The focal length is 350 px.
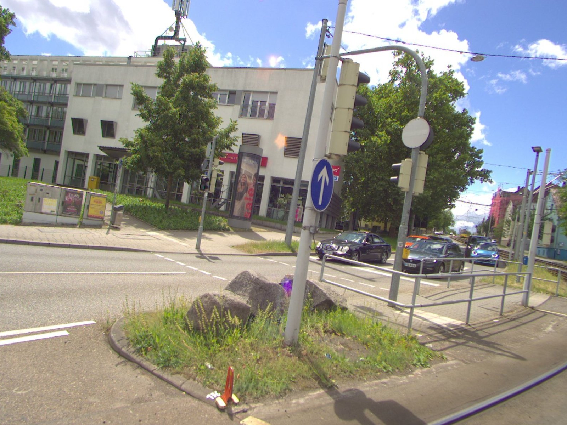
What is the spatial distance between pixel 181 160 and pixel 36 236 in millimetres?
9784

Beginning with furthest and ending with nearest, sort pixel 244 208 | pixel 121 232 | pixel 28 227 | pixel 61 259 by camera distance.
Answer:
pixel 244 208 → pixel 121 232 → pixel 28 227 → pixel 61 259

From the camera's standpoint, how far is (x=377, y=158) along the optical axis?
3191cm

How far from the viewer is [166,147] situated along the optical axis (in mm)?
19364

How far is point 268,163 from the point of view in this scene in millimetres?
28814

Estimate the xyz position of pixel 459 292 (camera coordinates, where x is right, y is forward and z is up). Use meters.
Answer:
(4.91, 9.90, -2.16)

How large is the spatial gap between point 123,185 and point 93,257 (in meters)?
26.7

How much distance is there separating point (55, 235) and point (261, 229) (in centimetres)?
1219

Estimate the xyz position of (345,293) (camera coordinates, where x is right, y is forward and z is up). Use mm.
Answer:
(1459, 8323, -1859)

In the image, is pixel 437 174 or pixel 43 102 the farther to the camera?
pixel 43 102

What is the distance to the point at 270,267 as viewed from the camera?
37.2 ft

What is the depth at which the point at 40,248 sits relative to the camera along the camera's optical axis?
371 inches

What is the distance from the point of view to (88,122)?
34.4 m

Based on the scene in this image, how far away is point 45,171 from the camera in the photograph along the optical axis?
45184 mm

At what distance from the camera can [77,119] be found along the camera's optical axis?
1381 inches

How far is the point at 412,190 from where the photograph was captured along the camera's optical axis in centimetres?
737

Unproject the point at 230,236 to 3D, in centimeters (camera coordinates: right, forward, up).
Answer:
(-271, 1759, -117)

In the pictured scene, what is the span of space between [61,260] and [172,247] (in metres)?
4.81

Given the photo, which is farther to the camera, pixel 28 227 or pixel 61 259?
pixel 28 227

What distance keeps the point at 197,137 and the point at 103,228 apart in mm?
7822

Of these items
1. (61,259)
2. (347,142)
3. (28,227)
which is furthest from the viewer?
(28,227)

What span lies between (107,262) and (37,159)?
156 ft

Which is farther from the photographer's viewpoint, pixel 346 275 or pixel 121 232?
pixel 121 232
